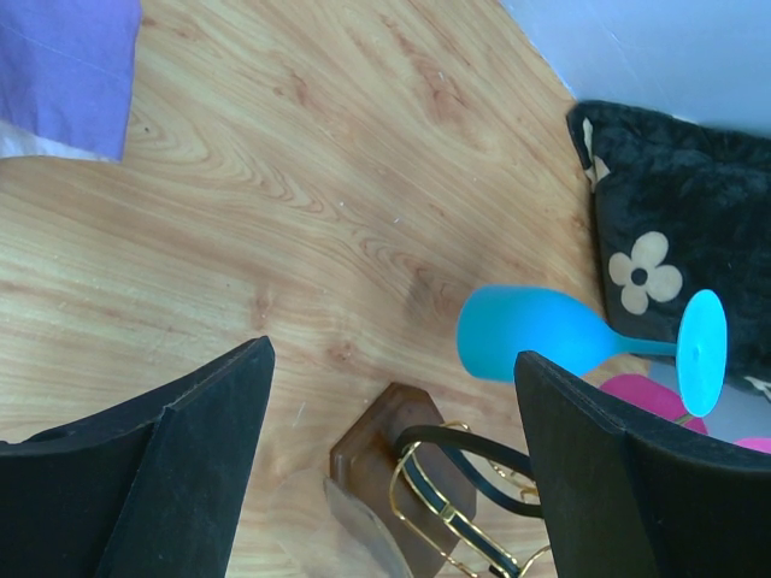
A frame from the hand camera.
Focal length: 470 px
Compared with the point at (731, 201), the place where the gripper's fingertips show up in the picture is lower.
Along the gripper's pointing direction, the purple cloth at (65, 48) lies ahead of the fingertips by 177 mm.
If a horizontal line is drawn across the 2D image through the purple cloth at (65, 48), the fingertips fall below it.
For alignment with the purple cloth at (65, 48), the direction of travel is left.
